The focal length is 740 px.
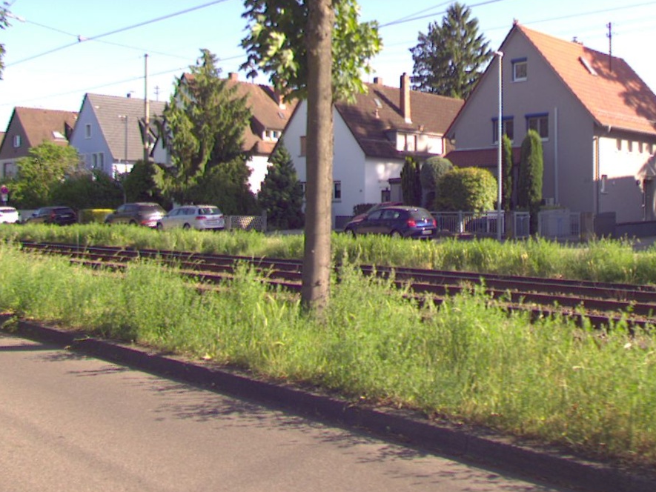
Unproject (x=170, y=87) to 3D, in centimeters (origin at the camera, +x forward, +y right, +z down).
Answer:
(4601, -950, -943)

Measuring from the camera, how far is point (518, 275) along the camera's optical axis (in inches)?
573

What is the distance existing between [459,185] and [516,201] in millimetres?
3526

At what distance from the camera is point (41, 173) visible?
2489 inches

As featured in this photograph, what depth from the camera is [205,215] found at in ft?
124

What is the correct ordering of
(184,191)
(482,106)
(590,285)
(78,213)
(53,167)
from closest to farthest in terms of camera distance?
(590,285) < (482,106) < (184,191) < (78,213) < (53,167)

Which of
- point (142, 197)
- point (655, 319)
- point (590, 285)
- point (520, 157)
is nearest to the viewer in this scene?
point (655, 319)

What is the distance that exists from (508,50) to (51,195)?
38.7 m

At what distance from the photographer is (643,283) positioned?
12846mm

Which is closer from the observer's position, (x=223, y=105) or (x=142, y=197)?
(x=223, y=105)

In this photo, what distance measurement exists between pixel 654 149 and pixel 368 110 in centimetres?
1785

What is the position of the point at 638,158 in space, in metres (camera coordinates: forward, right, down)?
(34.50, 15.18, -4.10)

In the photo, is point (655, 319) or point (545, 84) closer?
point (655, 319)

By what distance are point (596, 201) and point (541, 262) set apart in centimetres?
1880

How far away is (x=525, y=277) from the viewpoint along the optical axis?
14444 millimetres

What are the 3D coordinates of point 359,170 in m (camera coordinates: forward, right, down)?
(42.77, 1.89, -4.30)

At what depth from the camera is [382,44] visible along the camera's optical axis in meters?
7.72

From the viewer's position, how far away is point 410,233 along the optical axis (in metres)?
26.8

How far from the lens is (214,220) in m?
37.7

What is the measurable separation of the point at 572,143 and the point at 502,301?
22.6 metres

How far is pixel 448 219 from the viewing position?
31225mm

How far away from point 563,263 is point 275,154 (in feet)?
116

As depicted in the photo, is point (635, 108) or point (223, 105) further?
point (223, 105)
